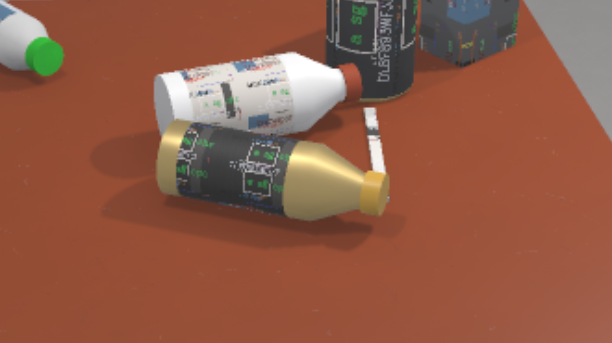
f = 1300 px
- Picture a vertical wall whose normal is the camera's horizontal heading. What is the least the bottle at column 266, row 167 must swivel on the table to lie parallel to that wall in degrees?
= 18
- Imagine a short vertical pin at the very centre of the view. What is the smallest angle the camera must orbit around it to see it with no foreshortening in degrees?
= 32
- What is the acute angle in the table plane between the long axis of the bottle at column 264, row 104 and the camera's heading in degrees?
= 69
